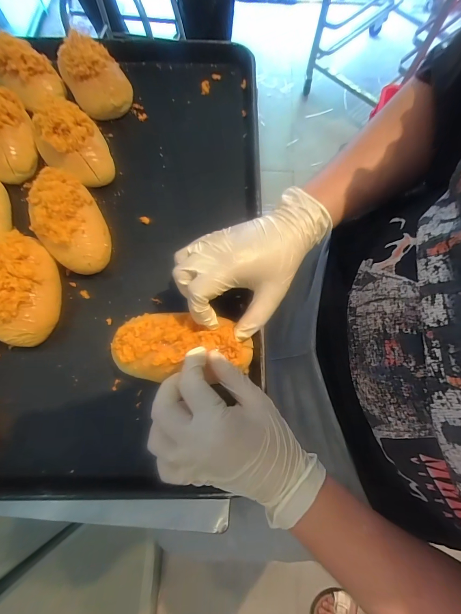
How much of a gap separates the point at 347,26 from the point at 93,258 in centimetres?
157.2

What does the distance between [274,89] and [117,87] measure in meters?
1.394

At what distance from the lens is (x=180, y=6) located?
1.266m

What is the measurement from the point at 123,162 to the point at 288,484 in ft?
1.450

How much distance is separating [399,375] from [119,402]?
0.891 ft

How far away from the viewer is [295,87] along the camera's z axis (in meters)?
1.468

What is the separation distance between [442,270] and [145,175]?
1.238 ft

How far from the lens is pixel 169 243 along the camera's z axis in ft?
1.260

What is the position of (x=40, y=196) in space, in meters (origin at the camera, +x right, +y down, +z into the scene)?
(-0.208, -0.121, 0.322)

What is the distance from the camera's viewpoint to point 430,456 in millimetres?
226

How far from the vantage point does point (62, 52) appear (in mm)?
397

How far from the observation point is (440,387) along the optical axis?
19.1cm

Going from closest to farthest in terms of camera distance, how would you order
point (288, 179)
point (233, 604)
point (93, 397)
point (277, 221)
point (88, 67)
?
point (277, 221) < point (93, 397) < point (88, 67) < point (233, 604) < point (288, 179)

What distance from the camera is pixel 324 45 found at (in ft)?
4.119

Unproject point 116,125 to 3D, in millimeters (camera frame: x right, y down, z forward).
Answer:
(-172, -274, 442)

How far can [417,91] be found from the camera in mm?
281

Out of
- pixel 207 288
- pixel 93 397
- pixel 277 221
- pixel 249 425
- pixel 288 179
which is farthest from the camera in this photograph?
pixel 288 179

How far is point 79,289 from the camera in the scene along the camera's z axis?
1.155 feet

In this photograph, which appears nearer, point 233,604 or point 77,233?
point 77,233

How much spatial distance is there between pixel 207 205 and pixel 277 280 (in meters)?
0.194

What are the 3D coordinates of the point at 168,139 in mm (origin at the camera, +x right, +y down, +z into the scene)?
(-90, -244, 427)

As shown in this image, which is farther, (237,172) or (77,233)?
(237,172)

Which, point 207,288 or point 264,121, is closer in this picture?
point 207,288
